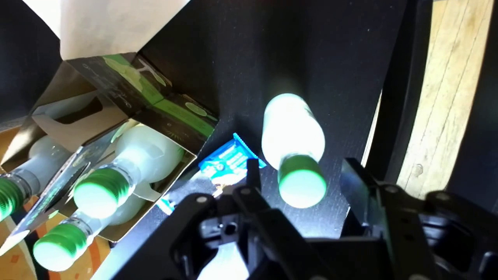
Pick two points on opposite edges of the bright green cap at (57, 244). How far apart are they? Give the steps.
Actual size: about 2.4 cm
Opposite edges: (46, 233), (74, 261)
Size in pixels = sqrt((74 - 46)^2 + (261 - 233)^2) = 40 px
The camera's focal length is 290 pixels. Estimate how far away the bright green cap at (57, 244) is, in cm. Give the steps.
Distance = focal length * actual size / size in pixels = 290 * 2.4 / 40 = 17.4 cm
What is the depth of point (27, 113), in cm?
32.7
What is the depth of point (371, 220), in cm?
13.0
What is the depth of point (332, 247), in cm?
9.2
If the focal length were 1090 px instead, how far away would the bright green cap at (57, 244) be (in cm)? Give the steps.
Distance = focal length * actual size / size in pixels = 1090 * 2.4 / 40 = 65.4 cm
